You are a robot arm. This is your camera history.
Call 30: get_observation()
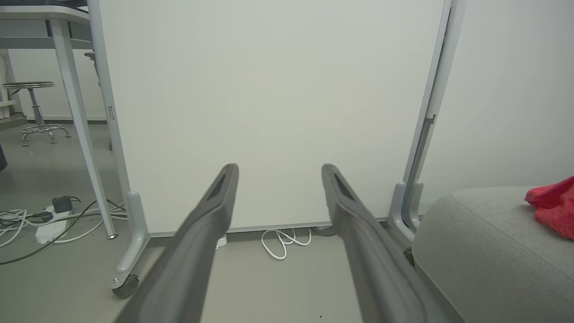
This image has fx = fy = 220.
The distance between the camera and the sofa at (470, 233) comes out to 47.4 centimetres.
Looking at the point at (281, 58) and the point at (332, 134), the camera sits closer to the point at (281, 58).
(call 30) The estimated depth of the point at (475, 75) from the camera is 73.3 centimetres.
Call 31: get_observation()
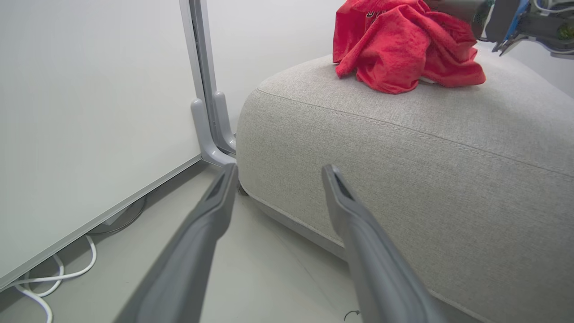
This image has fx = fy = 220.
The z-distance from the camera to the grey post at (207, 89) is 60.6 centimetres.
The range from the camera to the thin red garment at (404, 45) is 26.4 centimetres.
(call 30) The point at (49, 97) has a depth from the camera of 236.3 centimetres.
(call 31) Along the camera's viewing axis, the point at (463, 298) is 27.1 centimetres out.
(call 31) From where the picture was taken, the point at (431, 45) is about 27.4 centimetres away.
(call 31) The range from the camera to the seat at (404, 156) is 25.6 centimetres.
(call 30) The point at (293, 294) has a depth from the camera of 64.5 centimetres.
